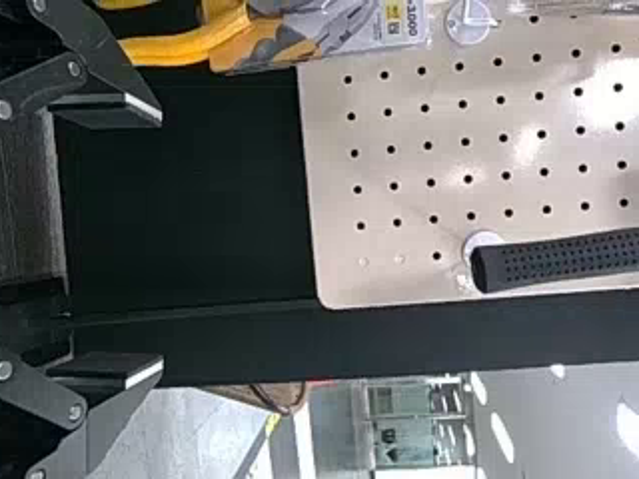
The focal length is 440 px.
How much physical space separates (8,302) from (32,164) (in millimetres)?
120

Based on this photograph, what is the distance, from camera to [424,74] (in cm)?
33.3

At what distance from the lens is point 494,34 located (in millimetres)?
322

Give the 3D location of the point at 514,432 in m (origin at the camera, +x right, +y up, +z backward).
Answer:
(0.665, -0.660, -1.431)

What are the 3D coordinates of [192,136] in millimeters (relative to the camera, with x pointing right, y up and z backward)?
(-111, 90, -389)

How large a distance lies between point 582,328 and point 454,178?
173 millimetres

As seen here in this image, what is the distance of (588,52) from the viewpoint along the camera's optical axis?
0.312 m

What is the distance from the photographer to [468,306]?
36.8cm

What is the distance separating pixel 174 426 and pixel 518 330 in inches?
52.84

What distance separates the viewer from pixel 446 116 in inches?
13.10

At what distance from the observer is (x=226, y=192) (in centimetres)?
38.8

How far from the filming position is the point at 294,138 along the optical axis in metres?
0.374

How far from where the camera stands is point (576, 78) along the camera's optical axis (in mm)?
315

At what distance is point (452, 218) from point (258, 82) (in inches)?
7.88

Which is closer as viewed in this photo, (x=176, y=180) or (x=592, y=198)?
(x=592, y=198)

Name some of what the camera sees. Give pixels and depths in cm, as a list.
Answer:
- hammer (602, 256): 20.9 cm

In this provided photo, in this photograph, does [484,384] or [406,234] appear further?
[484,384]
